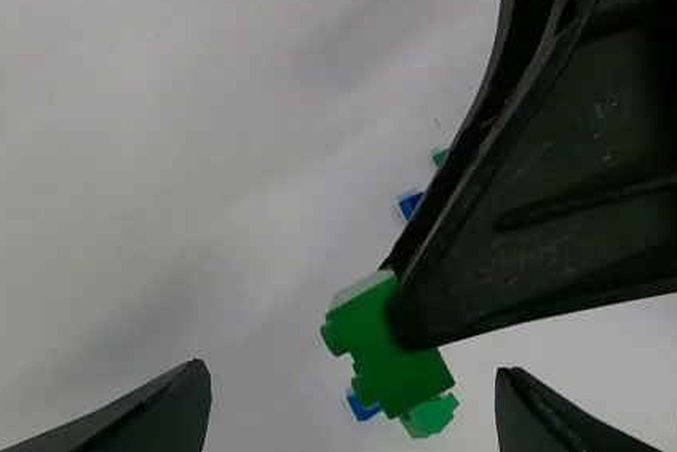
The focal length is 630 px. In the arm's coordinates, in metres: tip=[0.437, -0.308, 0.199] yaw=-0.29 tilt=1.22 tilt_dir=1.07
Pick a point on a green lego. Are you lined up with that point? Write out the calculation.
Green lego: at (396, 380)
Spot straight below the gripper: (175, 428)
Error right in the image ≈ 0.013 m
Error up in the image ≈ 0.000 m
Image right, in the arm's axes = (cos(yaw), sin(yaw)) = (cos(-0.29), sin(-0.29)) = (0.958, -0.286)
Image up, in the arm's axes = (-sin(yaw), cos(yaw)) = (0.286, 0.958)
Move = error right × image right + error up × image up = 0.013 × (0.958, -0.286) + 0.000 × (0.286, 0.958) = (0.012, -0.004) m
Target = tip + move = (0.437, -0.308) + (0.012, -0.004) = (0.449, -0.312) m
Length of the move = √(0.012² + (-0.004)²) = 0.013 m
Lined up (within 0.02 m)? 0.013 < 0.02, so yes
